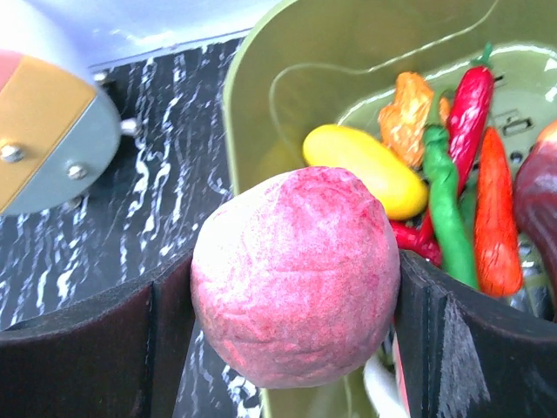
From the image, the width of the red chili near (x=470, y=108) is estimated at 2.9 centimeters.
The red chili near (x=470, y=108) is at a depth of 31.1 centimeters.
